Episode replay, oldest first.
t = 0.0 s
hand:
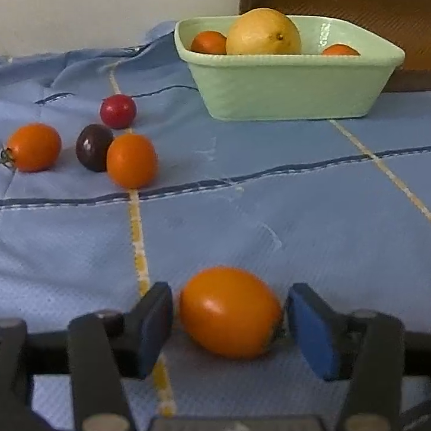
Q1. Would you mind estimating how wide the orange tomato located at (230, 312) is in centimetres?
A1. Around 3.4 cm, I'd say.

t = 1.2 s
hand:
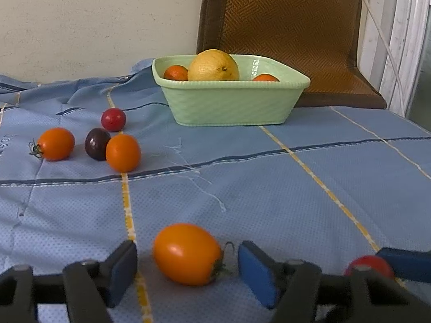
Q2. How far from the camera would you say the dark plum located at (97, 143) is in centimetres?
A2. Somewhere near 24.4 cm.

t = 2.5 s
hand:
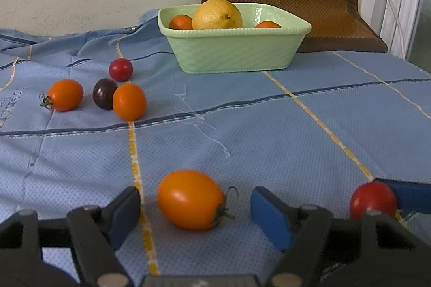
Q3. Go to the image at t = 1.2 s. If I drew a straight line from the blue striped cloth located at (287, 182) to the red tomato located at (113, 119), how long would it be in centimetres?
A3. The distance is about 17.7 cm.

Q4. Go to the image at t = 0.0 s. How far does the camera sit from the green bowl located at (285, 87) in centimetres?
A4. Looks like 30.7 cm.

